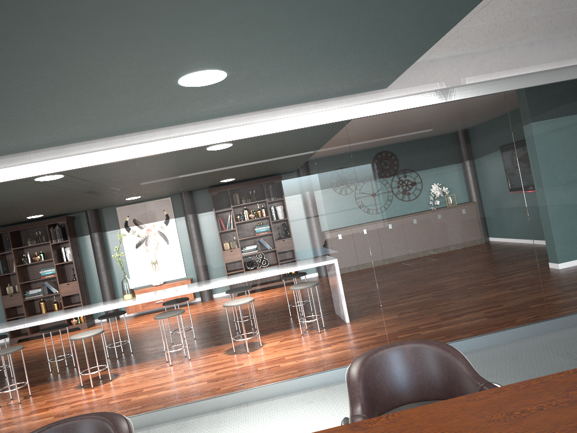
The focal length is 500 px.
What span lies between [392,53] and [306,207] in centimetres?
132

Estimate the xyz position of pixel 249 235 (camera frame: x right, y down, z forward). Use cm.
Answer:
(-28, 14, 363)

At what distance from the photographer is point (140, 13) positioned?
5.46ft

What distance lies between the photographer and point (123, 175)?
5.38 meters

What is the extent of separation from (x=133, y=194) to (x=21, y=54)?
602 centimetres

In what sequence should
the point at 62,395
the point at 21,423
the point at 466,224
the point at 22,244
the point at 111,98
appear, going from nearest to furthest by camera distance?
the point at 111,98, the point at 466,224, the point at 21,423, the point at 62,395, the point at 22,244

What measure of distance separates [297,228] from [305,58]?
1.44m

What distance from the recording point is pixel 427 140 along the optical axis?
3.77 metres

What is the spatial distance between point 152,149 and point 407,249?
200cm

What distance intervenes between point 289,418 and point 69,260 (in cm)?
682

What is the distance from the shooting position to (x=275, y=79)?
9.20 ft

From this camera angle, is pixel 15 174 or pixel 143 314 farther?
pixel 143 314

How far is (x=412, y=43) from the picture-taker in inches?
104

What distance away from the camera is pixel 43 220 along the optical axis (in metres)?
8.58

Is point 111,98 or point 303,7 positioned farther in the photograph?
point 111,98

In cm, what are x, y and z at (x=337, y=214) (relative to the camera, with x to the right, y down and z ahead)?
(36, -1, 369)

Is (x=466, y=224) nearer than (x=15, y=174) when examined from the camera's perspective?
No

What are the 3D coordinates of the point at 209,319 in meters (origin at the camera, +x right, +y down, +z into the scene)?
(-0.57, 0.74, 3.59)

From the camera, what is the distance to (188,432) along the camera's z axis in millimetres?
3286

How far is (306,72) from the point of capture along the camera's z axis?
2.78 m

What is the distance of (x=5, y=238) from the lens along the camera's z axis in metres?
8.95

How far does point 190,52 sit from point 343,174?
71.7 inches

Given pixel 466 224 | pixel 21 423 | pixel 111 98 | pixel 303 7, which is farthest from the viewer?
pixel 21 423
